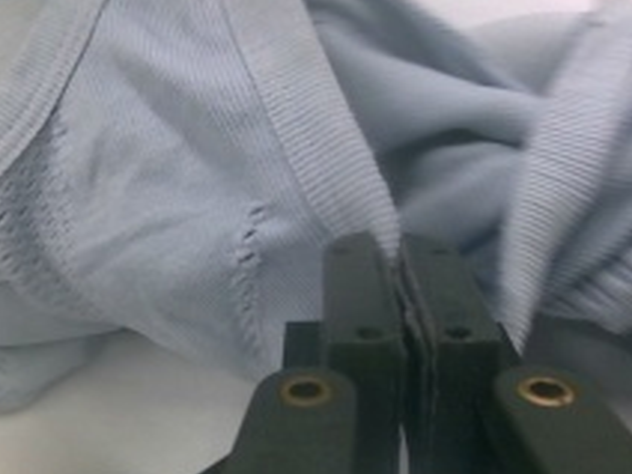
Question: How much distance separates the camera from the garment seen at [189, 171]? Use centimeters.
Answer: 11 cm.

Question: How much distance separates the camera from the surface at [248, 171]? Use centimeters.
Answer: 10 cm.

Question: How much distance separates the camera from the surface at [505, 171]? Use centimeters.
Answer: 12 cm.

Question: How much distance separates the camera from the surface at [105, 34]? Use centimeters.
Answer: 12 cm.

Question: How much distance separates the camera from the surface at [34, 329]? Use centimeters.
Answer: 15 cm.

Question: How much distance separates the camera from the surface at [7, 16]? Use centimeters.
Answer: 14 cm.

